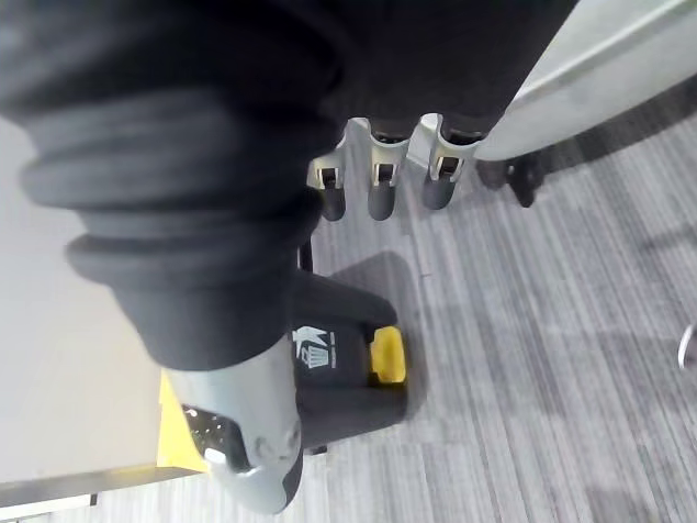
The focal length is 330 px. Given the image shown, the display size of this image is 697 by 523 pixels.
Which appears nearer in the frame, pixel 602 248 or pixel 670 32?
pixel 670 32

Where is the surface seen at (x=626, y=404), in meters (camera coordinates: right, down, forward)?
(0.412, 0.213, 0.497)

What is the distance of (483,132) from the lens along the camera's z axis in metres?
0.12

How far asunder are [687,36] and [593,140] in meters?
0.34

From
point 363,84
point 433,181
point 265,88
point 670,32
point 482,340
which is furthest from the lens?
point 482,340

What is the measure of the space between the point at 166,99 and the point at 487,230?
74.3 centimetres

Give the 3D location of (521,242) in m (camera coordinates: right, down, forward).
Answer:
(0.335, -0.038, 0.659)

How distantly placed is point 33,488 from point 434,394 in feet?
2.33

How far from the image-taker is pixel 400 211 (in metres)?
0.89

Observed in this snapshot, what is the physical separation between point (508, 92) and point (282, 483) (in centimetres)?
10.6

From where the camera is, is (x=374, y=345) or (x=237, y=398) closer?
(x=237, y=398)

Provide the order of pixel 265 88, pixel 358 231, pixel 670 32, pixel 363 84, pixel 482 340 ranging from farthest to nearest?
pixel 358 231 → pixel 482 340 → pixel 670 32 → pixel 363 84 → pixel 265 88

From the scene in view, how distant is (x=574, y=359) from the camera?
0.56 m

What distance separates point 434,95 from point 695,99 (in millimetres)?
718

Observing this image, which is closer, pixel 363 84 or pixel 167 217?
pixel 167 217

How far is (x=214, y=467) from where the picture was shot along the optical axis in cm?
6.1

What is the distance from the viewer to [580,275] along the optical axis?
580 millimetres

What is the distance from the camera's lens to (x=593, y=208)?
0.59 meters

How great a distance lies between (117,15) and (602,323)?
67.7 cm

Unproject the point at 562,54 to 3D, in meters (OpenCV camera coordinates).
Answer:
(0.194, -0.188, 0.315)

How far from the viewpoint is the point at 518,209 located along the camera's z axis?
2.226 ft

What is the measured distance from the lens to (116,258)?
47 millimetres

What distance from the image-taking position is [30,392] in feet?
1.74
